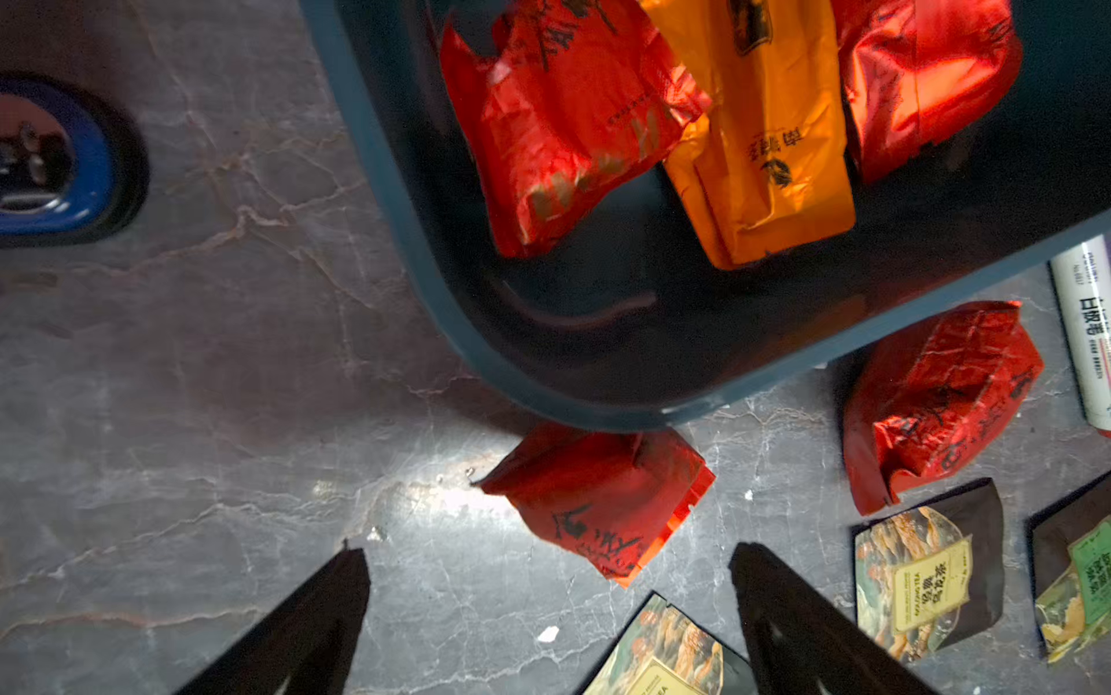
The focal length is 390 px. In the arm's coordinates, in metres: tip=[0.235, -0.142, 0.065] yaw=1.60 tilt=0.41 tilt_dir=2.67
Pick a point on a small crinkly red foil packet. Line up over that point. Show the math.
Small crinkly red foil packet: at (600, 499)
Spot straight below the gripper: (541, 533)
Gap right in the picture ≈ 0.014 m
Gap up in the picture ≈ 0.011 m
Picture right, in the arm's axes = (cos(yaw), sin(yaw)) = (cos(1.60), sin(1.60)) = (-0.029, 1.000)
Picture up, in the arm's axes = (-sin(yaw), cos(yaw)) = (-1.000, -0.029)
Move = gap right * picture right + gap up * picture up = 0.014 * (-0.029, 1.000) + 0.011 * (-1.000, -0.029) = (-0.011, 0.014) m
Target = tip + move = (0.235, -0.142) + (-0.011, 0.014) = (0.224, -0.128) m
Length of the move = sqrt((-0.011)^2 + 0.014^2) = 0.018 m
Lined up already (within 0.02 m)? 0.018 < 0.02, so yes
